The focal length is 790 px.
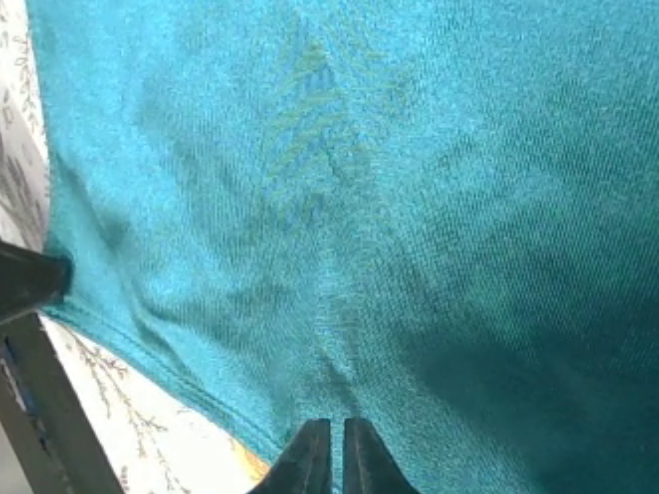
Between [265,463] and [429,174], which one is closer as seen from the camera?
[265,463]

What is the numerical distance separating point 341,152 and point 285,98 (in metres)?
0.019

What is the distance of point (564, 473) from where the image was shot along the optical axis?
13.7 cm

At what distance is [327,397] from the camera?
0.603 ft

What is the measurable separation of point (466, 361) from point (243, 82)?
0.081 metres

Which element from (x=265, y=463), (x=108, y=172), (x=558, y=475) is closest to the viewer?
(x=265, y=463)

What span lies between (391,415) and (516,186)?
63 mm

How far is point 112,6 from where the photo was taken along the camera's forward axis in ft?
0.695

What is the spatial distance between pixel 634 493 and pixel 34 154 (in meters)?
0.233

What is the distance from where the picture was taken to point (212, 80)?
0.188 metres

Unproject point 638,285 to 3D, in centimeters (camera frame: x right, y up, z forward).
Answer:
(4.7, -0.6, 11.8)

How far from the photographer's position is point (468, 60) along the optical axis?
0.435ft

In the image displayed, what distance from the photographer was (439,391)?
0.513 ft

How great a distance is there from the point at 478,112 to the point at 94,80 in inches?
5.30

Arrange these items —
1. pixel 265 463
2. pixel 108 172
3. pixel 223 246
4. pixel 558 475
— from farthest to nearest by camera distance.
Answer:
pixel 108 172 → pixel 223 246 → pixel 558 475 → pixel 265 463

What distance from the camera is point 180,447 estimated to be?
25.8 centimetres

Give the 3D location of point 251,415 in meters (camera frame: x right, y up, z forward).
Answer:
(-0.021, -0.046, 0.210)

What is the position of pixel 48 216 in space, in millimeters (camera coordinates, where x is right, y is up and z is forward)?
(-96, 10, 271)

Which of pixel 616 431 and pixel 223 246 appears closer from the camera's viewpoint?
pixel 616 431

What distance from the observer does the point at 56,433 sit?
0.353 metres

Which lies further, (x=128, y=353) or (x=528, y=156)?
(x=128, y=353)

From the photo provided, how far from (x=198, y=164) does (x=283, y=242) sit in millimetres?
35

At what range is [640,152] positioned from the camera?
0.113 m
